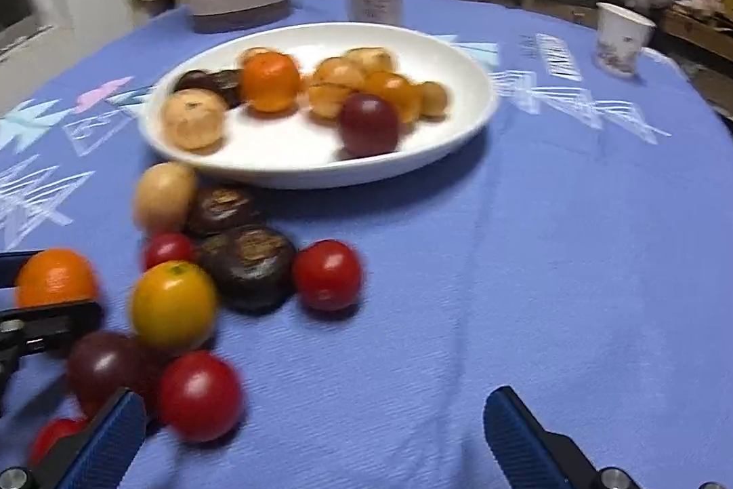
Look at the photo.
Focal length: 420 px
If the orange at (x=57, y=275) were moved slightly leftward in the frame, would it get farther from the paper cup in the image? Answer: yes
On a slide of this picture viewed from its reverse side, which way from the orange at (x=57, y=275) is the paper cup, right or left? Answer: left
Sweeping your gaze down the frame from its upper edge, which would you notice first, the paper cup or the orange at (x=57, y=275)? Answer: the paper cup
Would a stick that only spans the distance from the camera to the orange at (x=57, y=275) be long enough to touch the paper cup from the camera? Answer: no
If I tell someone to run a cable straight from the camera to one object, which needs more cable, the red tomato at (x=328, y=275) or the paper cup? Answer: the paper cup
